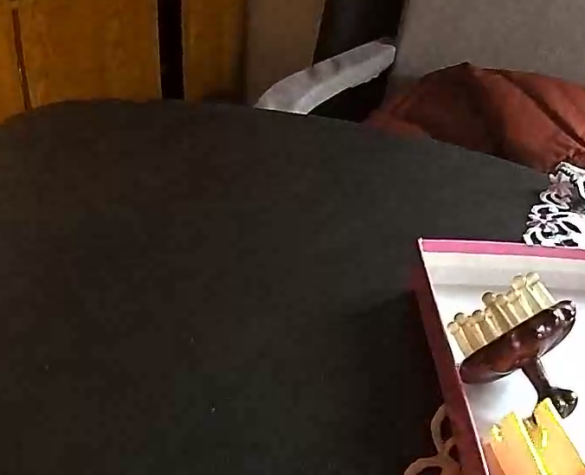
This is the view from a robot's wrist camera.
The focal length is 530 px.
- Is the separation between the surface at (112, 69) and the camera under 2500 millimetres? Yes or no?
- yes
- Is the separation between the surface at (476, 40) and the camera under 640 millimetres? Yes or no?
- no
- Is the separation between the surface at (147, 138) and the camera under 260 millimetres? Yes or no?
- no
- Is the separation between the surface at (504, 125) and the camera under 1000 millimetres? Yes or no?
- yes
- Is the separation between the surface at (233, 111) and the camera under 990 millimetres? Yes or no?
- yes
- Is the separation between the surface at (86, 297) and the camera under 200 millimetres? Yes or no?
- no
